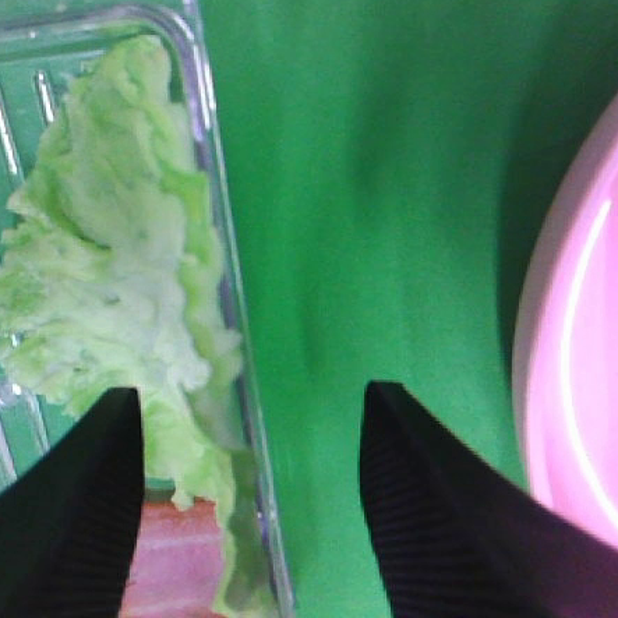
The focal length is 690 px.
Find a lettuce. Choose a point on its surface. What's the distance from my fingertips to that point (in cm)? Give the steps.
Where the fingertips would meet: at (248, 433), depth ≈ 12.1 cm
Lettuce: at (103, 289), depth ≈ 16.7 cm
Ahead = object depth − fingertip depth = 16.7 − 12.1 = 4.6 cm
Right of the fingertips ≈ -3.5 cm
Down from the fingertips ≈ -2.3 cm
Total distance = √(ahead² + right² + down²) = √(4.6² + (-3.5)² + (-2.3)²) = 6.2 cm
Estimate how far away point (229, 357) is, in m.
0.173
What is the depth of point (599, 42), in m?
0.148
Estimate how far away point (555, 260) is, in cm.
13.0
